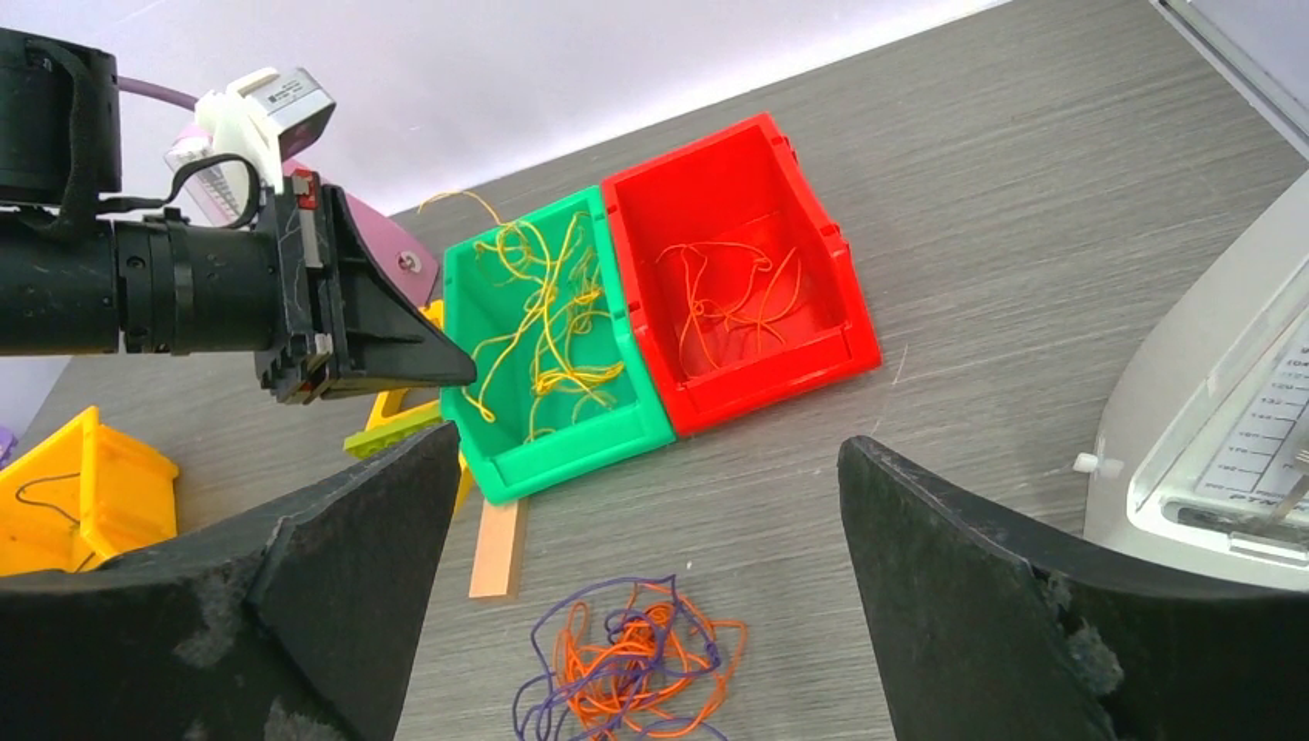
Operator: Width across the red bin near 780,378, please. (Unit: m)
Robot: 0.122 meters
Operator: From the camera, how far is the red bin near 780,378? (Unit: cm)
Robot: 36.8 centimeters
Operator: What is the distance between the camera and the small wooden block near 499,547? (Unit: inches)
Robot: 15.6 inches
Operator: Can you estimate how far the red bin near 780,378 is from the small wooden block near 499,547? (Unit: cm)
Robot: 19.3 centimeters
